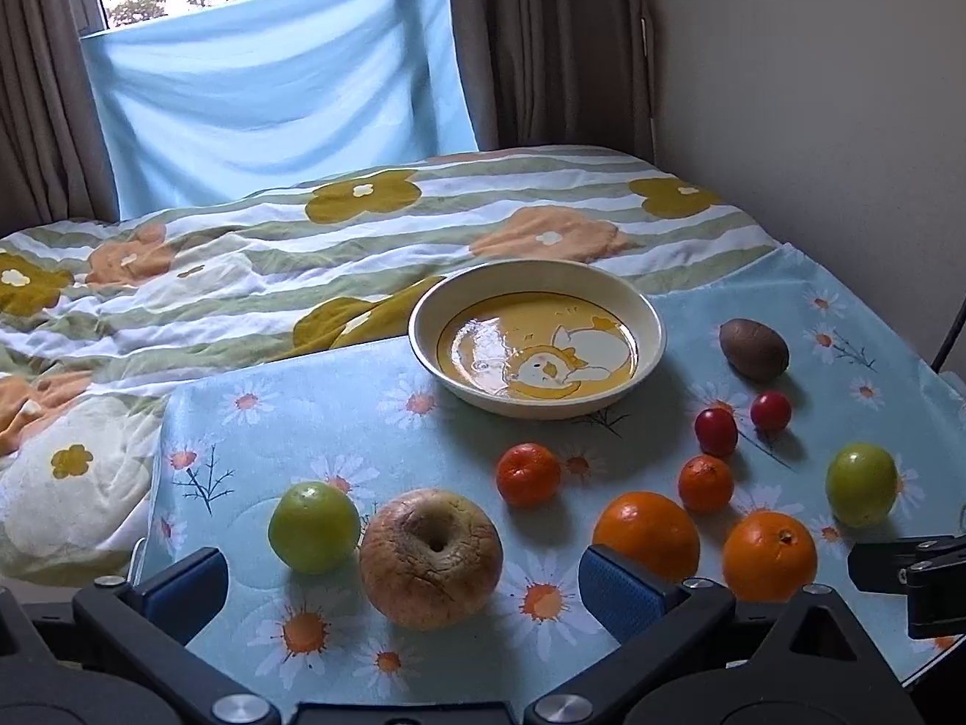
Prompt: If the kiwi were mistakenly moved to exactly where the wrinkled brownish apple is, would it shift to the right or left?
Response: left

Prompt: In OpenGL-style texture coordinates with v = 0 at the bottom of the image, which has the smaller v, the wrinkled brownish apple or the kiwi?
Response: the wrinkled brownish apple

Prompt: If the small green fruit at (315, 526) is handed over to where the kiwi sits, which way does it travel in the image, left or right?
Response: right

